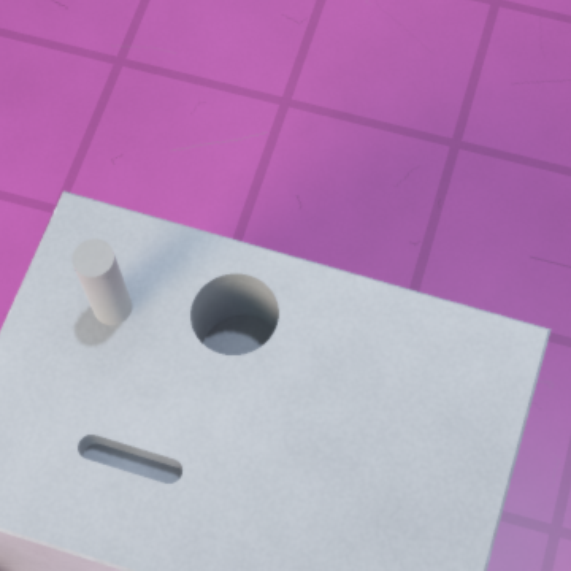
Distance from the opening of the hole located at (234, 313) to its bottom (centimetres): 1.9
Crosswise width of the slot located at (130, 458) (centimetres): 0.4
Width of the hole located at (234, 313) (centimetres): 1.5
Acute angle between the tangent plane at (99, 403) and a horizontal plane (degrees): 0
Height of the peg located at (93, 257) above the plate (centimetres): 2.0
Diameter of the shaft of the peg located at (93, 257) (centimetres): 0.7
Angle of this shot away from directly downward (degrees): 24
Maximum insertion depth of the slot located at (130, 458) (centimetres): 0.5
